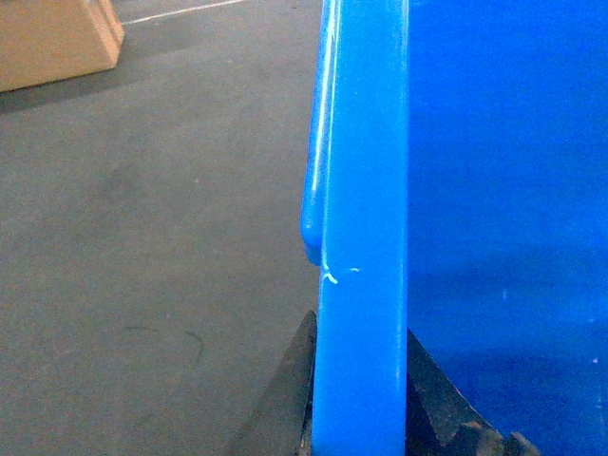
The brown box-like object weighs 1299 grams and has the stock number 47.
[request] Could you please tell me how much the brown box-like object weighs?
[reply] The brown box-like object weighs 1299 grams.
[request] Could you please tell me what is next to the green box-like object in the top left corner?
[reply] The box-like object in the top left corner is brown rather than green, and it is next to a grey surface.
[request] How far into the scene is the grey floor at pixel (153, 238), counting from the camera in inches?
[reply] I'd say 20.3 inches.
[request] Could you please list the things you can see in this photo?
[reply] There is a large bright blue object, a grey surface, a brown box-like object in the top left corner, and dark gripper parts at the bottom.
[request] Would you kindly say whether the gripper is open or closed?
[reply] It's hard to tell.
